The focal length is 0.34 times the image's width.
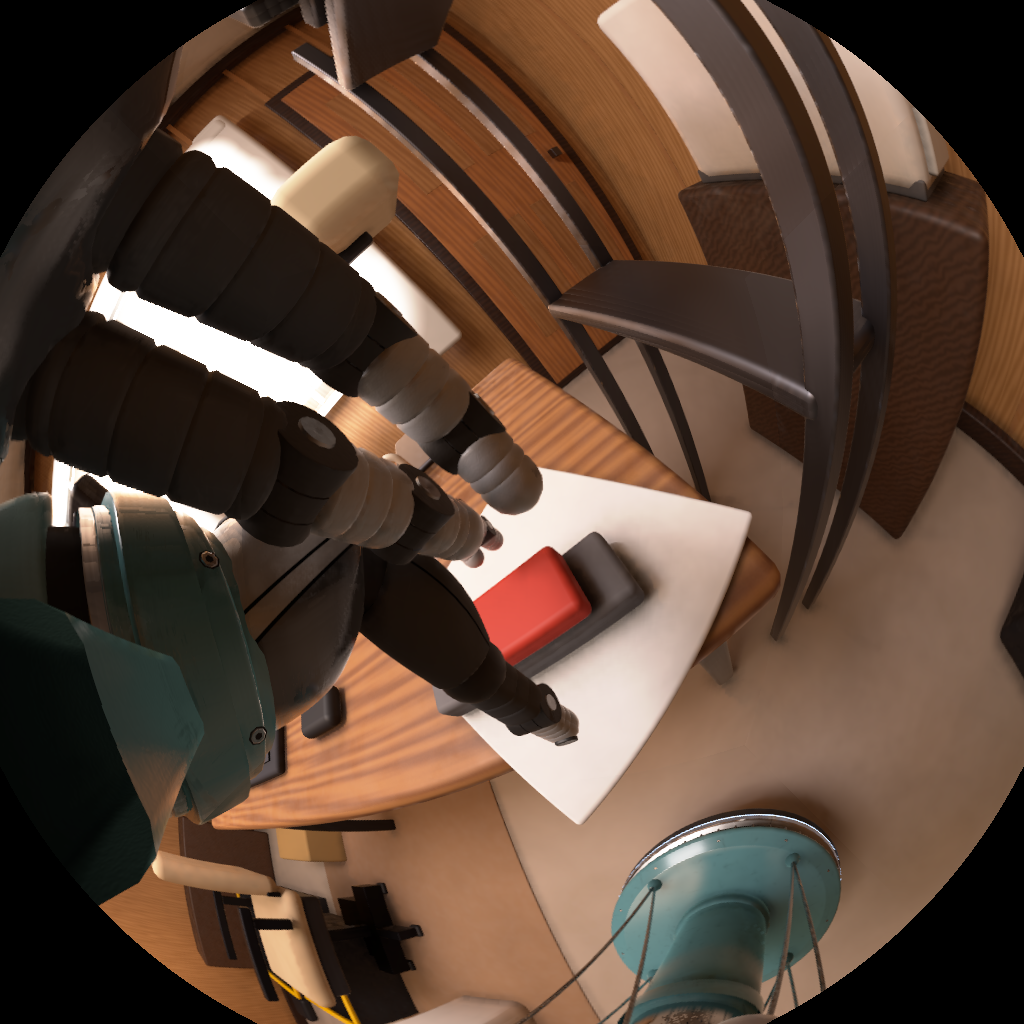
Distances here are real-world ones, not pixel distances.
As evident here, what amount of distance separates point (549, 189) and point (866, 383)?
499 mm

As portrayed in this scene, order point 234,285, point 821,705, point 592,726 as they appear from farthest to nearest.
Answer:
1. point 821,705
2. point 592,726
3. point 234,285

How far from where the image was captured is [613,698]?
19.2 cm

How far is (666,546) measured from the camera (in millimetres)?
226

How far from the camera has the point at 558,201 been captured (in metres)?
0.379

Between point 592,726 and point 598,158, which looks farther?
point 598,158

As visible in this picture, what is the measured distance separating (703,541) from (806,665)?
774mm

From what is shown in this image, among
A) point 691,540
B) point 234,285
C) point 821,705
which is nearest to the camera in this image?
point 234,285

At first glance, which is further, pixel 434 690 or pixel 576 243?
pixel 576 243

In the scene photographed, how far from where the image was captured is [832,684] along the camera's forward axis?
1.616 feet

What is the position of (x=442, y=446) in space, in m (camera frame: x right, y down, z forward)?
(-0.014, -0.013, 0.066)

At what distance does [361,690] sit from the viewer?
1.158 ft

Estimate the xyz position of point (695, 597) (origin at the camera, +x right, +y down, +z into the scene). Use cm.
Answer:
(11.8, 5.5, 19.5)

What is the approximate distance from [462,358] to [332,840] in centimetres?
249.5

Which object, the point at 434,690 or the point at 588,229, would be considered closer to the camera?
the point at 434,690

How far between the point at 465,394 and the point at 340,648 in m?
0.058

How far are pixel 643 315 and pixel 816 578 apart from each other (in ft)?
2.070

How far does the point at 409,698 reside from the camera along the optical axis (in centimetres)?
30.3

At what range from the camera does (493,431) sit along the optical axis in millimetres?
68

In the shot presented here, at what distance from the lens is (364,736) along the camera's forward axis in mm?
309

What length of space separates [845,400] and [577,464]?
0.250m

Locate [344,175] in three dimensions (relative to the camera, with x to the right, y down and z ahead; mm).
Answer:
(-184, -370, 215)

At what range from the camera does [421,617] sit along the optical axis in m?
0.081
